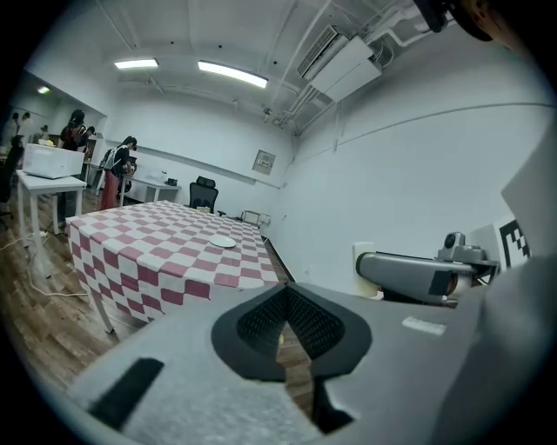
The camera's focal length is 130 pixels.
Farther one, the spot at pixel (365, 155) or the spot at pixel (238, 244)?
The spot at pixel (365, 155)

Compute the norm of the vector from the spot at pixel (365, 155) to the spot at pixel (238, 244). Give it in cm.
Approx. 152 centimeters

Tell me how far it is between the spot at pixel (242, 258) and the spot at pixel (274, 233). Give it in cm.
Approx. 237 centimeters

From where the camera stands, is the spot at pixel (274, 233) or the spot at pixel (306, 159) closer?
The spot at pixel (306, 159)

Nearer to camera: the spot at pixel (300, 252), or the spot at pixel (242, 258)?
The spot at pixel (242, 258)

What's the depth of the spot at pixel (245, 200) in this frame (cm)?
Approx. 327 centimeters

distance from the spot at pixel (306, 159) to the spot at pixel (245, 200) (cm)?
Approx. 177 centimeters

